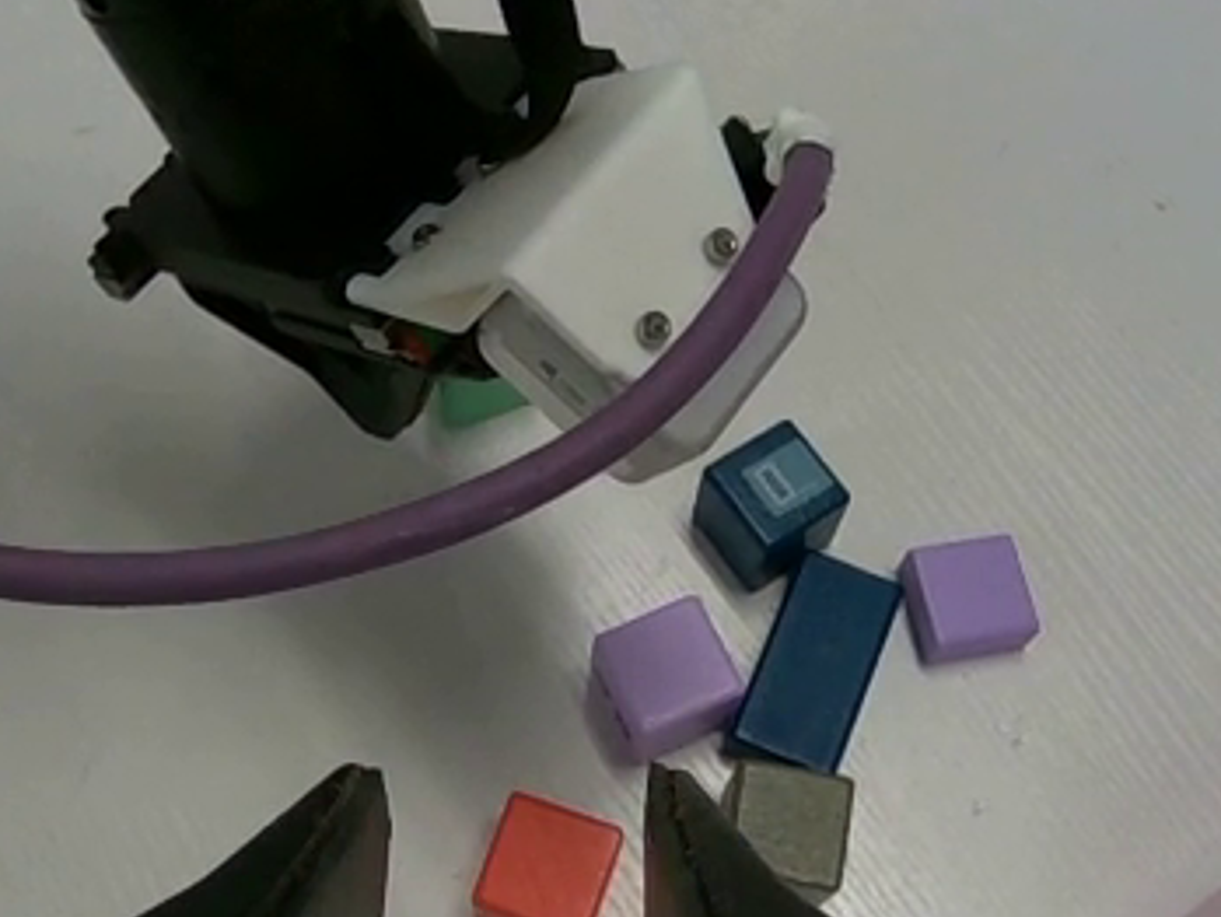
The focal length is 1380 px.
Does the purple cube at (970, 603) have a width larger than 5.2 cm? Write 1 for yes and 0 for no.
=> 0
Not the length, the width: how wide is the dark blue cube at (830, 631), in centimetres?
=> Probably around 2.8 cm.
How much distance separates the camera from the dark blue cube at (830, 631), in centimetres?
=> Its depth is about 36.7 cm.
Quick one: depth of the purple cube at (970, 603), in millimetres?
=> Estimated at 371 mm.
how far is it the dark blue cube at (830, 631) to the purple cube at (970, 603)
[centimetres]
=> That's roughly 4.0 cm.
